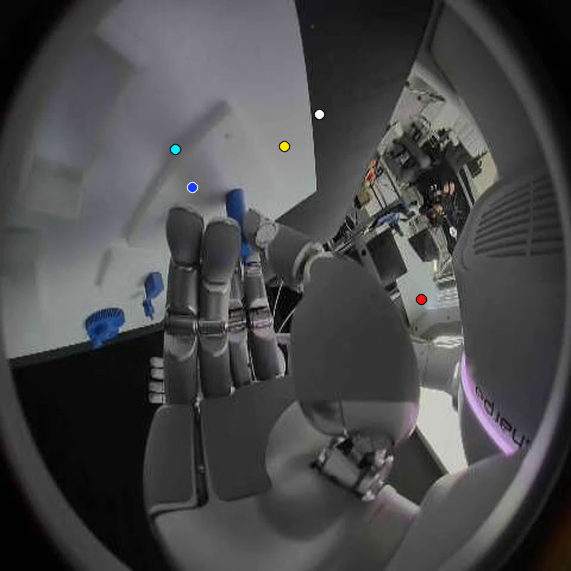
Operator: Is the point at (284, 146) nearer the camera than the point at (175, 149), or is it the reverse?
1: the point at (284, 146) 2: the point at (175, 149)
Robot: 2
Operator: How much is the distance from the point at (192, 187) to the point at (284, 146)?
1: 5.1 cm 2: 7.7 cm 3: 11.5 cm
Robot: 2
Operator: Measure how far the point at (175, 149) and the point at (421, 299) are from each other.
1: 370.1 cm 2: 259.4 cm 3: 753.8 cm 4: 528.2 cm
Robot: 1
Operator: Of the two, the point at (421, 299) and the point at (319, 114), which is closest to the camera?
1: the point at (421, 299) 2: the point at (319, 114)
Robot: 2
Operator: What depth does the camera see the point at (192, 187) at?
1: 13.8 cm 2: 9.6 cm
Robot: 2
